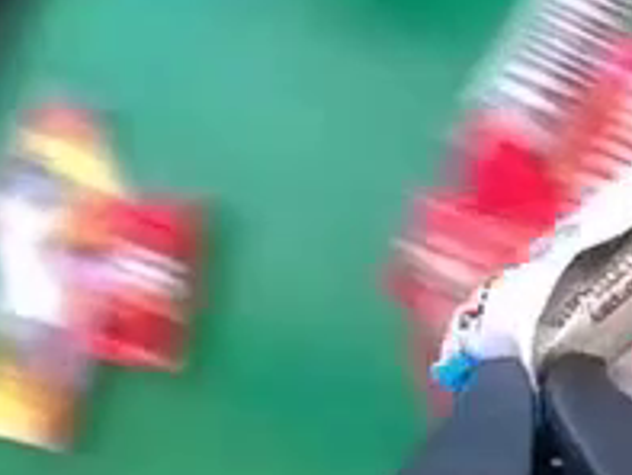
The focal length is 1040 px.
**Question:** Straight-line distance, the surface at (585, 251) to the surface at (370, 72)?
(A) 289 millimeters
(B) 610 millimeters
**Answer:** (A)

**Question:** closest to cam between the surface at (56, 110) and the surface at (210, 162)?
(A) the surface at (210, 162)
(B) the surface at (56, 110)
**Answer:** (A)

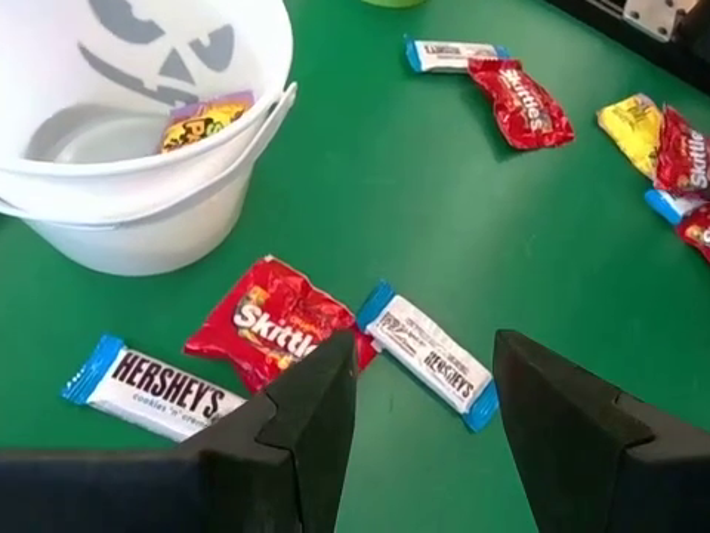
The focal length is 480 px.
**Question:** Straight-line distance, the yellow packet near (203, 122) to the surface at (329, 157)?
(A) 166 millimeters
(B) 85 millimeters
**Answer:** (B)

**Question:** closest to cam between the surface at (246, 42) and the surface at (126, 108)?
(A) the surface at (246, 42)
(B) the surface at (126, 108)
**Answer:** (A)

